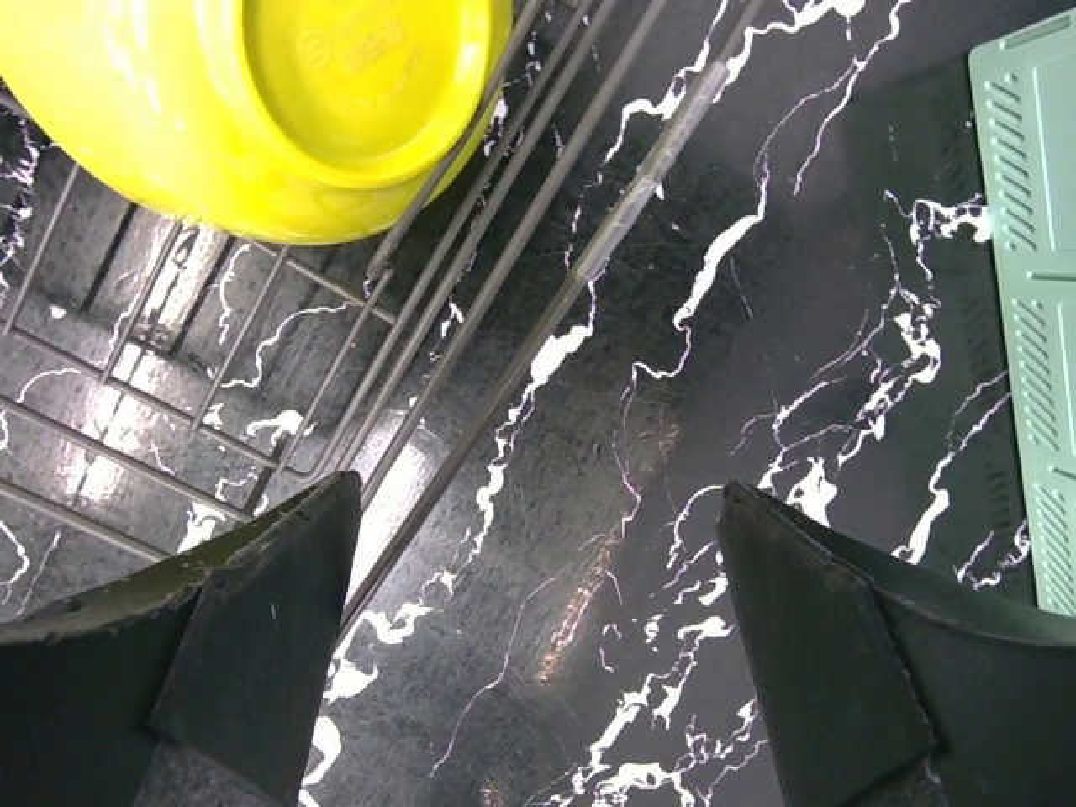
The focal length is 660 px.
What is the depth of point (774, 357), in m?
0.252
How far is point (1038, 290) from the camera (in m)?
0.238
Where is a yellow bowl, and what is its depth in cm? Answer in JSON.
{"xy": [290, 121], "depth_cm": 12.0}
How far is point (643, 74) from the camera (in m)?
0.222
